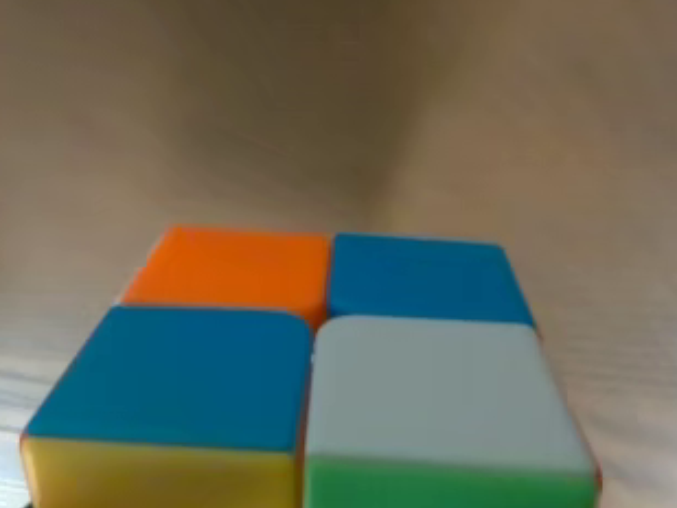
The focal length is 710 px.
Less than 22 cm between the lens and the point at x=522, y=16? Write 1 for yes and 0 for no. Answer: 1
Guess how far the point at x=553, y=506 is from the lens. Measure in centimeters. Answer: About 6.4 cm.
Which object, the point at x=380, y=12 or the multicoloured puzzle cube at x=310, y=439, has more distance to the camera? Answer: The point at x=380, y=12.
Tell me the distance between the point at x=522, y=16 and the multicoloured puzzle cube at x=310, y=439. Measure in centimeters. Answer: About 11.9 cm.
